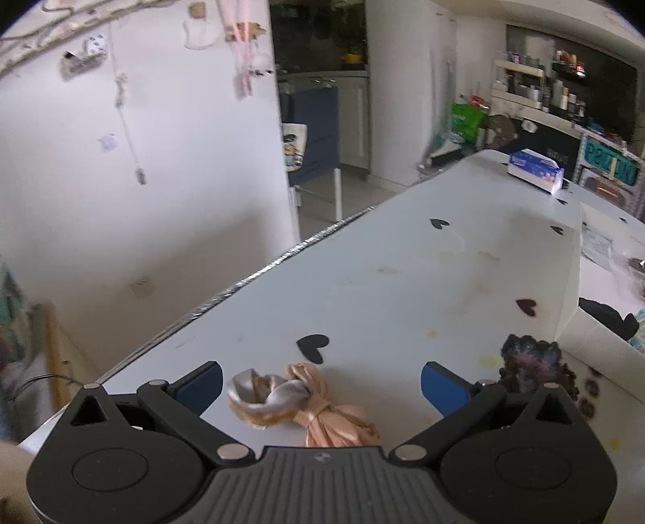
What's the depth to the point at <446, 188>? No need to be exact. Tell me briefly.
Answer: Its depth is about 46 cm.
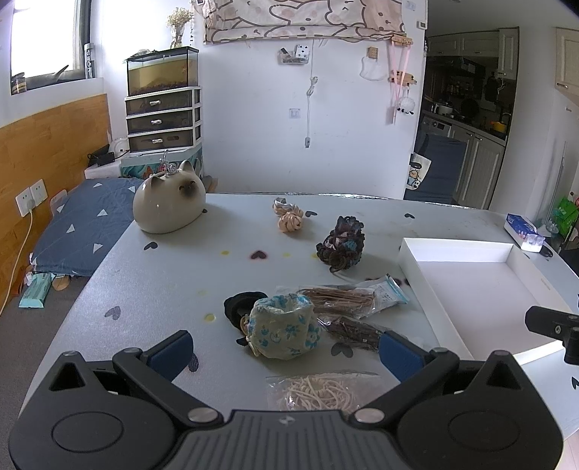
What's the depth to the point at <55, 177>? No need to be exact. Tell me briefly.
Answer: Its depth is about 87 cm.
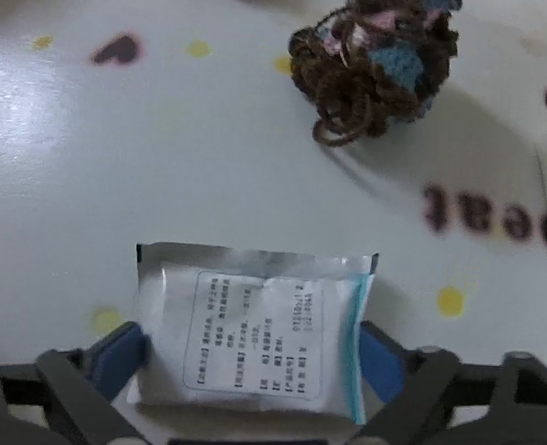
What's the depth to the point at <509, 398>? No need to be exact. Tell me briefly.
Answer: Its depth is about 7 cm.
